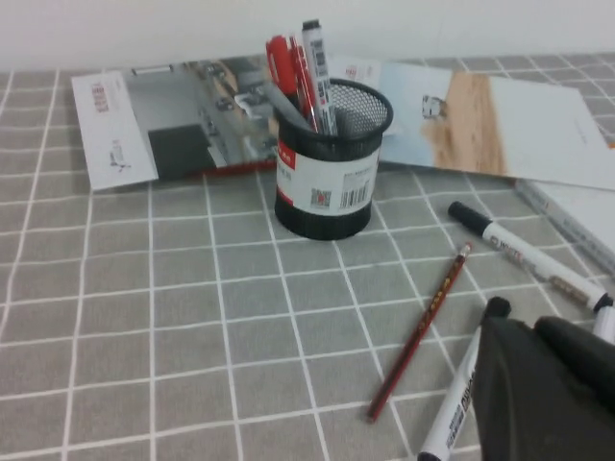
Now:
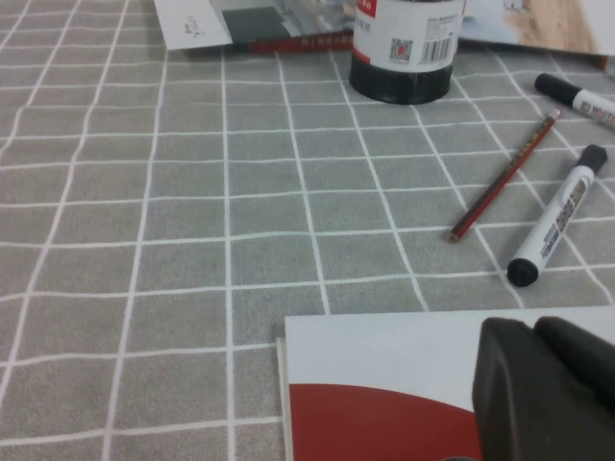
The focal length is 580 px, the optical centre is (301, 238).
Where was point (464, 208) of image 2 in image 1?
[381, 377]
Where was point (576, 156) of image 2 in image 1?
[484, 301]
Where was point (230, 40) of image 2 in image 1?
[156, 175]
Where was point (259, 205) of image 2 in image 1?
[185, 386]
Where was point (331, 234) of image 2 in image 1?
[254, 421]
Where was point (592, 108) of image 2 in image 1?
[500, 242]
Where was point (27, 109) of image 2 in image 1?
out of view
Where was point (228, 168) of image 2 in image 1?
[154, 339]
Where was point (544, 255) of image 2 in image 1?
[449, 445]
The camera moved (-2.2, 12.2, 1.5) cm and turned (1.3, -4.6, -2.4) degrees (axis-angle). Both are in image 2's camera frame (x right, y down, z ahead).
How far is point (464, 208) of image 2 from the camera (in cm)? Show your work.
Same point in image 1: (381, 377)
Lens distortion: small
Without the rotation = (381, 377) rotated by (-1.3, 4.6, 2.4) degrees = (423, 397)
Shift in y = 397 − 208 = 189 px
Pixels from centre = 397 − 238 = 159 px
Depth = (focal length × move down − pixels from centre × move ahead) / shift = (580 × 12.2 − 159 × 1.5) / 189 = (7076 − 238.5) / 189 = 6837.5 / 189 = 36.2 cm
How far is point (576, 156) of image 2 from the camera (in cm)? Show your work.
Same point in image 1: (484, 301)
Lens distortion: small
Without the rotation = (484, 301) rotated by (-1.3, 4.6, 2.4) degrees = (534, 325)
Shift in y = 325 − 156 = 169 px
Pixels from centre = 325 − 238 = 87 px
Depth = (focal length × move down − pixels from centre × move ahead) / shift = (580 × 12.2 − 87 × 1.5) / 169 = (7076 − 130.5) / 169 = 6945.5 / 169 = 41.1 cm
